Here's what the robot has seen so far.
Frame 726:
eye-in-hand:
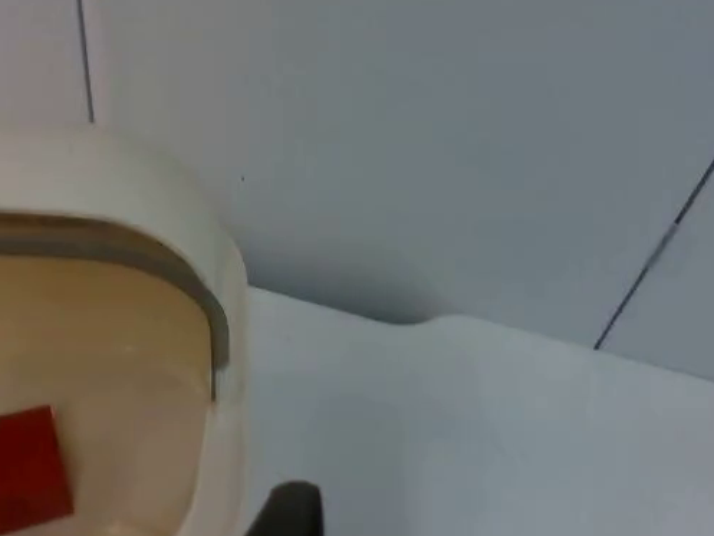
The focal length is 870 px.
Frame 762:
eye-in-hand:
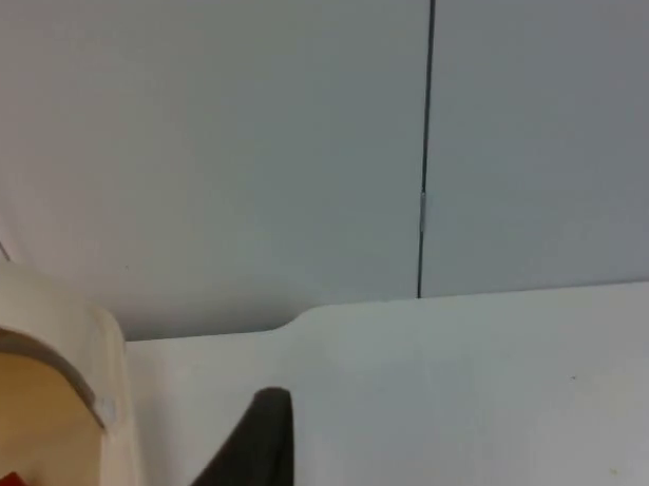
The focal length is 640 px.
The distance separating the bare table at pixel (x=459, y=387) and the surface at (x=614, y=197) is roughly 0.231 m.
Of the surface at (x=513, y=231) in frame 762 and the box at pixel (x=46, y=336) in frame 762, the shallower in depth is the box at pixel (x=46, y=336) in frame 762.
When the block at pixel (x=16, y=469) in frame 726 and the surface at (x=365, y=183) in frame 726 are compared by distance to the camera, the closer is the block at pixel (x=16, y=469) in frame 726.
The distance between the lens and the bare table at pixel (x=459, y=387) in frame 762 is 0.606 m.
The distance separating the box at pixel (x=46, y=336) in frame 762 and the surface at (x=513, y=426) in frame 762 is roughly 0.395 m.
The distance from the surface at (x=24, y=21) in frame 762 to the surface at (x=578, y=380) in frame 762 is 0.553 m.
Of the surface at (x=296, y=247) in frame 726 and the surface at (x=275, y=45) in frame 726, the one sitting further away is the surface at (x=296, y=247) in frame 726.
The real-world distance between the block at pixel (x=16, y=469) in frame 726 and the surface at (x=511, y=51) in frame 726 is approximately 0.376 m.
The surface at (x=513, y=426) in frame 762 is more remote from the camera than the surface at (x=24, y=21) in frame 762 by 0.105 m.
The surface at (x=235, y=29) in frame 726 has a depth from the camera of 0.546 m.
